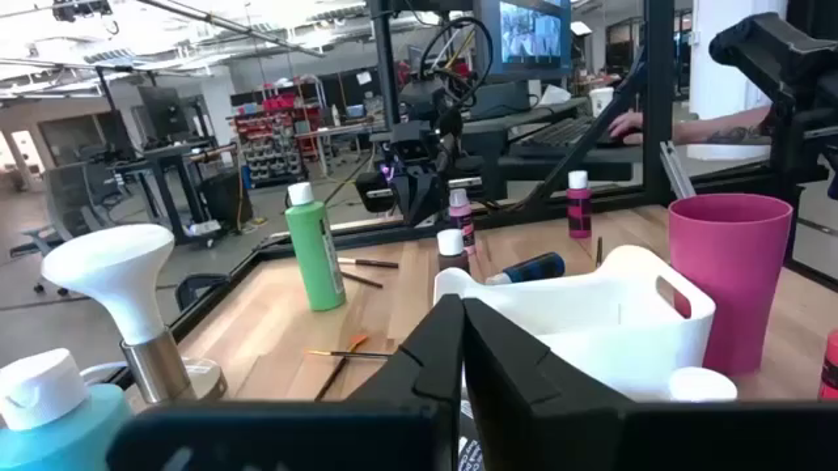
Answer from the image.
[request] Would the teal bottle near (66, 418) need a longer hook than the green bottle near (307, 220) to pull it in to the camera?
[reply] No
[request] With scissors working down from the picture's top, which of the green bottle near (307, 220) or the teal bottle near (66, 418) do they reach first?
[reply] The green bottle
[request] If the hand sits mid-frame, which side of it, left or right, has less room to spare because of the teal bottle near (66, 418)?
[reply] Left
[request] For an observer opposite the camera and looking at it, does the teal bottle near (66, 418) appear to the right of the green bottle near (307, 220)?
[reply] Yes
[request] Suppose a grasp at the current spot misses the green bottle near (307, 220). Seen from the camera, which side of the empty grasp is the green bottle near (307, 220) on, left or right?
[reply] Left
[request] Turn the image a quarter turn anticlockwise: which of the teal bottle near (66, 418) or the green bottle near (307, 220) is then nearer the left-hand edge?
[reply] The green bottle
